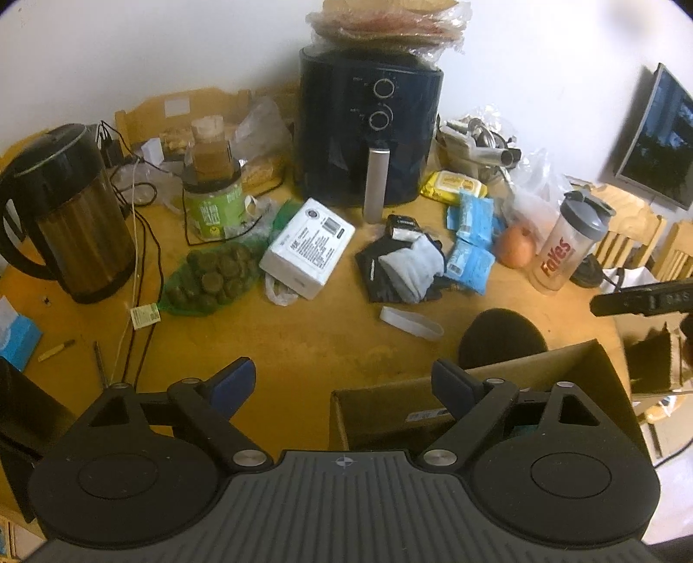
Does the white box seen at (304, 255) measure less than 20 centimetres from side to side? (yes/no)

Yes

Using depth, how far is the cardboard box seen at (400, 415) from the shaker bottle seen at (581, 225)? Tell me briefly.

38.1 centimetres or so.

Please report the distance between the lens and the white box seen at (304, 255). Tell me briefly.

Roughly 40.4 centimetres.

The shaker bottle seen at (581, 225) or the cardboard box seen at (400, 415), which one's closer? Tell me briefly.

The cardboard box.

